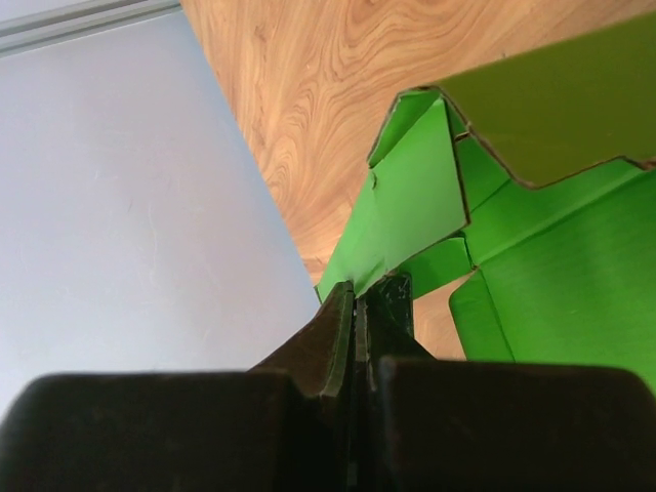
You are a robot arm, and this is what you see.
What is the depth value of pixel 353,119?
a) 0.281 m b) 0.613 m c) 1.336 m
a
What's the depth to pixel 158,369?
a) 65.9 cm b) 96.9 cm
a
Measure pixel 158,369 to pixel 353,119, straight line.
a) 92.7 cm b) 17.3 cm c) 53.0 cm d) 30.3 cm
c
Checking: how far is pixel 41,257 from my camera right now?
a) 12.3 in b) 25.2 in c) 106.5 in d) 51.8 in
b
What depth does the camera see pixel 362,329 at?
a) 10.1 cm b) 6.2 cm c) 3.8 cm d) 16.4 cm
a
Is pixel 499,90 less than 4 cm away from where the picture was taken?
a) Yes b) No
b
